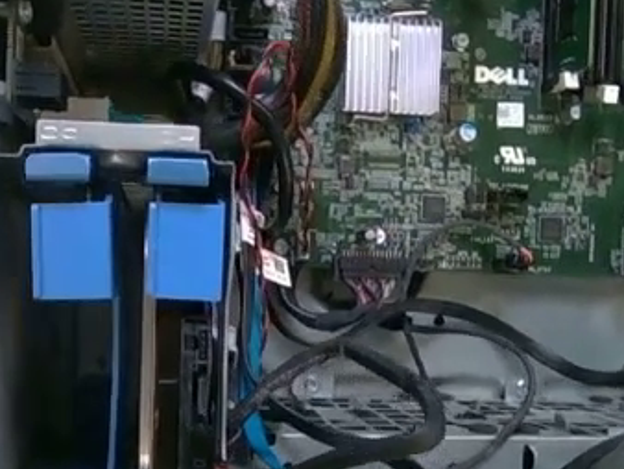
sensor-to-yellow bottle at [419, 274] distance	no yellow bottle in view
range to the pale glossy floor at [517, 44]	not in view
